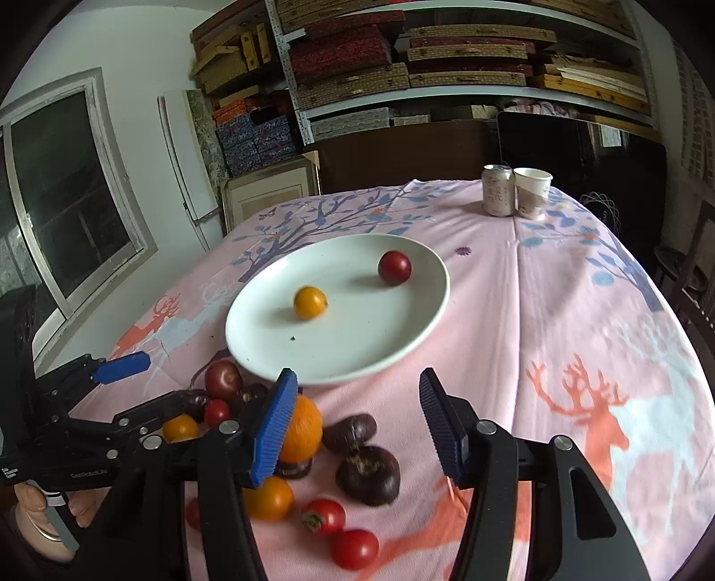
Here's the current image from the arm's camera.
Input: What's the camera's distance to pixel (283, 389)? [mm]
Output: I'd estimate 104 mm.
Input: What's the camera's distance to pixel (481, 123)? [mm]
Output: I'd estimate 924 mm.
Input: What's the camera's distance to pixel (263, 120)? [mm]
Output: I'd estimate 1324 mm.
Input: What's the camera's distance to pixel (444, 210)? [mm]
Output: I'd estimate 505 mm.
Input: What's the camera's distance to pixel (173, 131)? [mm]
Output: I'd estimate 1036 mm.
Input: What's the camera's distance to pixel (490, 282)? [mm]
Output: I'd estimate 307 mm.
